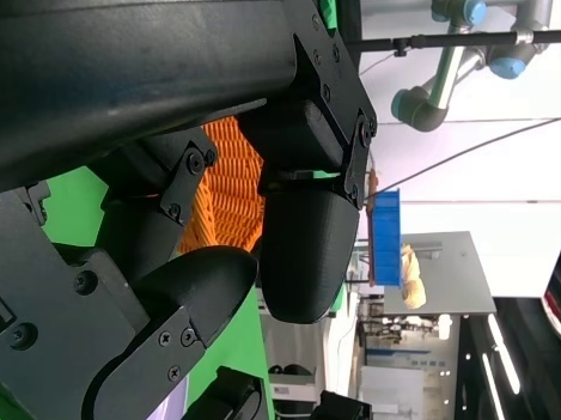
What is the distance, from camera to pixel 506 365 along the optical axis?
5552mm

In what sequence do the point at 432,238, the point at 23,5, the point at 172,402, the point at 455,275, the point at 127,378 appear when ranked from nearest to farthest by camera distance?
1. the point at 23,5
2. the point at 127,378
3. the point at 172,402
4. the point at 455,275
5. the point at 432,238

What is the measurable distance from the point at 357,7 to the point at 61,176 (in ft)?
4.044

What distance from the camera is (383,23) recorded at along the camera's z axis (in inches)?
69.08

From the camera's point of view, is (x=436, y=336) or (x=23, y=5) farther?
(x=436, y=336)

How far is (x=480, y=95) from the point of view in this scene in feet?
6.712

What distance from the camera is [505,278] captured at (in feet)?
8.252

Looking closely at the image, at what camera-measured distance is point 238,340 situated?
70.8cm

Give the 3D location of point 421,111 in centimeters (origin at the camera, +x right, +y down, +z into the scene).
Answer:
(50.0, -34.8, 163.2)

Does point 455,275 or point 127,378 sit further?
point 455,275

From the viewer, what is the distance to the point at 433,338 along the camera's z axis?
18.446 ft

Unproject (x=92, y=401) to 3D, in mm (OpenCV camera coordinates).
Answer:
(-33, 33, 82)

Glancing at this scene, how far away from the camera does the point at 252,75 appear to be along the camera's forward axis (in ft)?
0.273

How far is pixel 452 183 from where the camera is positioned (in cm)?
226.2

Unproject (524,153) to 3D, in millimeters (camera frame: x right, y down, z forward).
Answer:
(1137, -263, 2108)

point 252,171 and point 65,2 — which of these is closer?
point 65,2

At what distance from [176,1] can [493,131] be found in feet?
7.528

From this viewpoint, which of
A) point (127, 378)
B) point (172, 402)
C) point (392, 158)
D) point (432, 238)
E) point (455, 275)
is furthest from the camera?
point (392, 158)

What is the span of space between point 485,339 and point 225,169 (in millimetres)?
5942

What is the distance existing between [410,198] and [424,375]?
4.146m

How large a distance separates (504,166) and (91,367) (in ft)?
7.739

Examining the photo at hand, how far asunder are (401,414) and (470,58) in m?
5.259

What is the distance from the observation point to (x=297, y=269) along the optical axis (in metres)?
0.113
